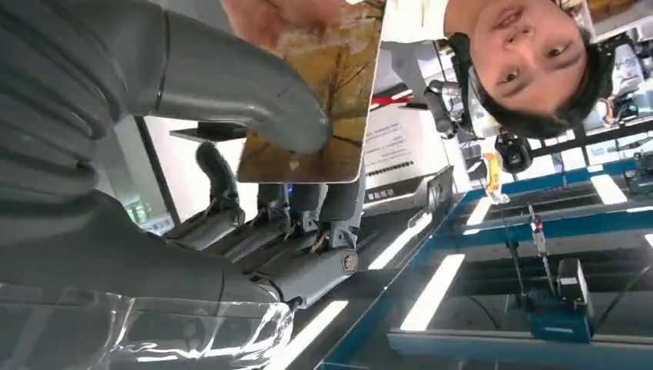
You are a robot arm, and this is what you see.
(1) Say the depth of the spot at pixel 163,187.
Solution: 3.47 m
(2) Of the spot at pixel 139,170 and the spot at pixel 433,338, which sits deeper in the scene?
Solution: the spot at pixel 139,170
(3) Does the spot at pixel 413,55 or the spot at pixel 597,21 sit farther from the camera?
Solution: the spot at pixel 413,55
(4) closest to cam between the spot at pixel 634,82 and the spot at pixel 566,335?
Solution: the spot at pixel 566,335
(5) Q: distance between the spot at pixel 597,21 and the spot at pixel 139,170?
Solution: 4.00 m
(6) Based on this photo, what's the distance between the spot at pixel 163,187 and the spot at pixel 566,335?
Solution: 3.52 m
